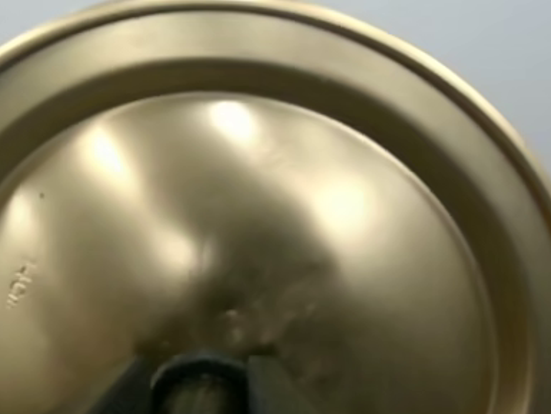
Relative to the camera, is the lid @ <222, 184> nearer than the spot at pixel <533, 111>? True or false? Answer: true
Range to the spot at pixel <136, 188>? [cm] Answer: 14.5 cm
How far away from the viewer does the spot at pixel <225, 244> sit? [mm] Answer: 143 mm
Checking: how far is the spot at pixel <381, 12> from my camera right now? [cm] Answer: 44.6 cm
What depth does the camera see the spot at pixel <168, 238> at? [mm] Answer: 144 mm
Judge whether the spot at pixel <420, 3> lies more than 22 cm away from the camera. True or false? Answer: true
